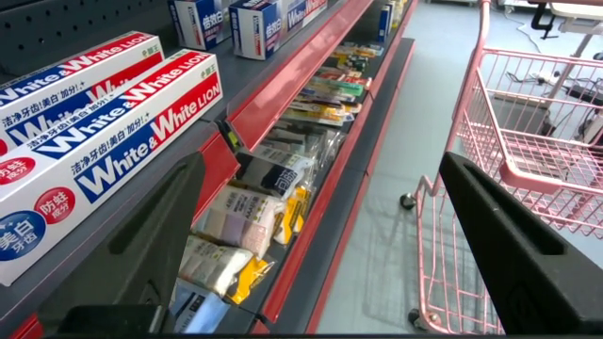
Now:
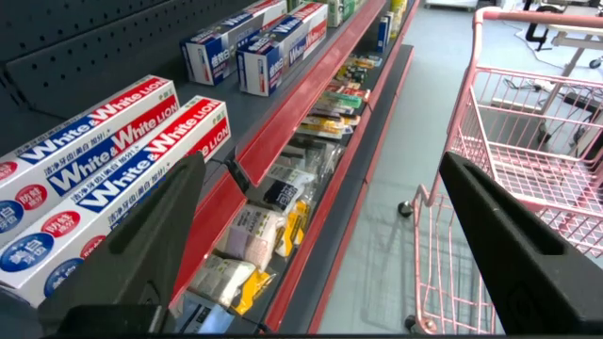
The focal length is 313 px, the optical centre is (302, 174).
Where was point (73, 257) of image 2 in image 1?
[26, 210]
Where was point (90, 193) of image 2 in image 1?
[51, 139]
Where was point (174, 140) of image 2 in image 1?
[155, 89]
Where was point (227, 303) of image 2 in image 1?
[222, 292]
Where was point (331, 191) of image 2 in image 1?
[331, 181]
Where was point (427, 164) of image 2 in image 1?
[429, 157]
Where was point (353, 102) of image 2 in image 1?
[355, 90]
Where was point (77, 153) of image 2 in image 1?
[44, 104]
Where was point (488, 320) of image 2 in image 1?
[493, 314]
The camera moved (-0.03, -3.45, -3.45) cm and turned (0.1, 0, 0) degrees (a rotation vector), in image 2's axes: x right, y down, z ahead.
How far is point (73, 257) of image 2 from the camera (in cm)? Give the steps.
In image 1: (26, 210)
Lens distortion: small
Corrected for the turn = (26, 210) rotated by (-0.1, 0, 0) degrees = (26, 211)
Disparity in x = 26 − 73 = -47 px
Pixels from centre = 26 − 302 = -276 px
Depth = (focal length × move right − pixels from centre × move ahead) / disparity = (313 × (-0.03) − (-276) × (-3.45)) / (-47) = (-9.39 − 952.2) / (-47) = -961.59 / (-47) = 20.5 cm
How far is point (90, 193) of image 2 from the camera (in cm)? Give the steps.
In image 1: (51, 139)
Lens distortion: small
Corrected for the turn = (51, 139) rotated by (-0.1, 0, 0) degrees = (51, 140)
Disparity in y = 140 − 193 = -53 px
Pixels from centre = 140 − 174 = -34 px
Depth = (focal length × move down − pixels from centre × move ahead) / disparity = (313 × (-3.45) − (-34) × (-3.45)) / (-53) = (-1079.85 − 117.3) / (-53) = -1197.15 / (-53) = 22.6 cm
